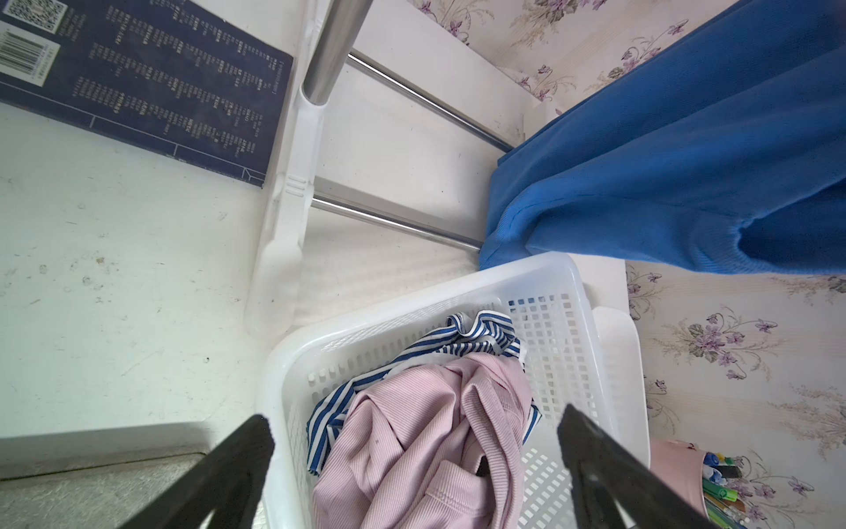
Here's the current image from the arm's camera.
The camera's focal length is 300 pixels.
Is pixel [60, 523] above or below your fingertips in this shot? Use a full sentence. In the shot, pixel [60, 523] is below the fingertips.
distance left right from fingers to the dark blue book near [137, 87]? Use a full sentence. Compared with the fingertips, the dark blue book near [137, 87] sits off to the side by 22.0 centimeters to the left.
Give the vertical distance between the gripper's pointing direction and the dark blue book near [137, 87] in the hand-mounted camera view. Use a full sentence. Measured in the wrist cam image, the dark blue book near [137, 87]'s vertical distance from the end effector's aim line is 9.7 centimeters up.
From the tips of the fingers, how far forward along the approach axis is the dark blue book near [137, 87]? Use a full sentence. Ignoring sideways offset, the dark blue book near [137, 87] is ahead of the fingertips along the gripper's pointing direction by 20.3 centimeters.
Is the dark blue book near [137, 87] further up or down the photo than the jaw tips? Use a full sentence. In the photo, the dark blue book near [137, 87] appears further up.
